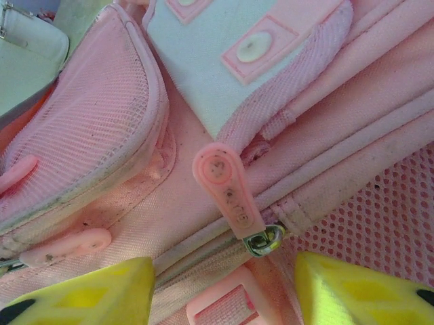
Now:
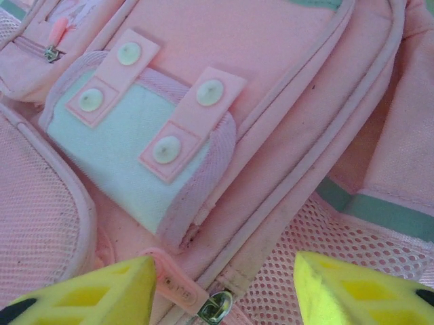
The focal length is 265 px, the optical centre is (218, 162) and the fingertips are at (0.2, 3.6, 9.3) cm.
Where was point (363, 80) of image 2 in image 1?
out of view
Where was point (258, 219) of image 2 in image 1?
[348, 148]
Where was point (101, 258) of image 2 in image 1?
[163, 156]
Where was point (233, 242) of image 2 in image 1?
[304, 169]
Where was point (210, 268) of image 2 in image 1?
[266, 192]
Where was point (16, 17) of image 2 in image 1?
out of view
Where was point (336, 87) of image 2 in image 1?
out of view
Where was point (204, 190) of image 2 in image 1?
[283, 94]
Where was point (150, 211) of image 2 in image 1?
[216, 113]
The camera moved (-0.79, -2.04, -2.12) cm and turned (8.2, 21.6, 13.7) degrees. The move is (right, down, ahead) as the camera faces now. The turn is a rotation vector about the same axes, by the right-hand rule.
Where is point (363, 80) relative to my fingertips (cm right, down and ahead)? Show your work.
In image 1: out of view, so can't triangulate
Depth ≈ 11.5 cm
Right of the camera = (x - centre x) * depth / focal length = (363 - 218) * 11.5 / 265 = 6.3 cm
Down from the camera = (y - centre y) * depth / focal length = (80 - 162) * 11.5 / 265 = -3.6 cm
Offset = (right, down, depth) - fingertips = (6.3, -3.6, 11.5) - (0.2, 3.6, 9.3) = (6.1, -7.2, 2.2) cm
Between the fingers? no
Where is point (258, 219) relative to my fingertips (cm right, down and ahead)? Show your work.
In image 1: (348, 148)
Lens distortion: small
Corrected for the turn = (348, 148) rotated by (-8.2, -21.6, -13.7) degrees = (238, 169)
Shift in y = 169 - 219 = -50 px
Pixels from centre = 169 - 162 = 7 px
Depth = (focal length * move down - pixels from centre * move ahead) / shift = (265 * (-2.04) - 7 * (-2.12)) / (-50) = (-540.6 - (-14.84)) / (-50) = -525.76 / (-50) = 10.5 cm
Right of the camera = (x - centre x) * depth / focal length = (258 - 218) * 10.5 / 265 = 1.6 cm
Down from the camera = (y - centre y) * depth / focal length = (219 - 162) * 10.5 / 265 = 2.3 cm
Offset = (right, down, depth) - fingertips = (1.6, 2.3, 10.5) - (0.2, 3.6, 9.3) = (1.4, -1.3, 1.2) cm
Between the fingers? no
